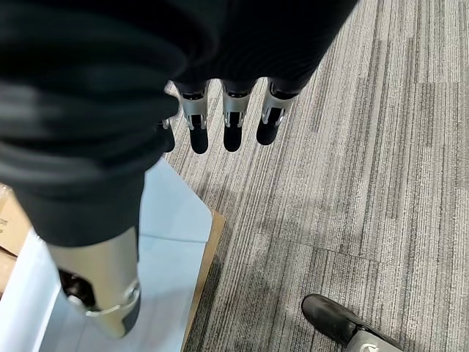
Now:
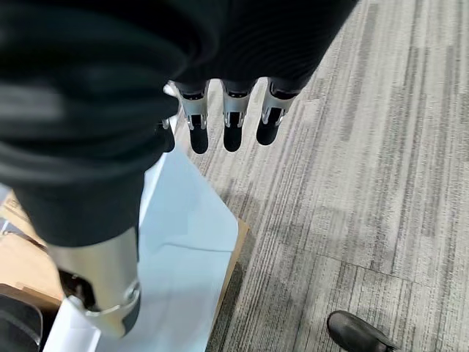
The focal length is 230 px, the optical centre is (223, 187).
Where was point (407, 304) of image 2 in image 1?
[374, 283]
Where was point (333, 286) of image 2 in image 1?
[306, 271]
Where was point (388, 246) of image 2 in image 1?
[355, 229]
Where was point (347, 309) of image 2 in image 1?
[320, 292]
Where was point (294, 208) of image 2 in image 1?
[268, 199]
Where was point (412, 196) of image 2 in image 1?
[377, 182]
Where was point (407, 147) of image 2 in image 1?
[372, 136]
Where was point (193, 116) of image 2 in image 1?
on the gripper
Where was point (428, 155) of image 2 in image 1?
[390, 142]
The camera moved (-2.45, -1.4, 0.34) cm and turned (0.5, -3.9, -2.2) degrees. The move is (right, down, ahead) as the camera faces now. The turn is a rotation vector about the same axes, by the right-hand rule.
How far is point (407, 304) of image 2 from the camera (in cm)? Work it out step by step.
Same point in image 1: (374, 283)
Lens distortion: small
Without the rotation = (374, 283) rotated by (-0.5, 3.9, 2.2) degrees = (394, 296)
Disparity in x = 394 - 407 = -13 px
Pixels from centre = 394 - 223 = 171 px
Depth = (focal length * move right - pixels from centre * move ahead) / disparity = (230 * (-2.45) - 171 * 0.34) / (-13) = (-563.5 - 58.14) / (-13) = -621.64 / (-13) = 47.8 cm
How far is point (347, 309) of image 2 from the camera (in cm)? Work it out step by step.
Same point in image 1: (320, 292)
Lens distortion: small
Without the rotation = (320, 292) rotated by (-0.5, 3.9, 2.2) degrees = (335, 302)
Disparity in x = 335 - 347 = -12 px
Pixels from centre = 335 - 223 = 112 px
Depth = (focal length * move right - pixels from centre * move ahead) / disparity = (230 * (-2.45) - 112 * 0.34) / (-12) = (-563.5 - 38.08) / (-12) = -601.58 / (-12) = 50.1 cm
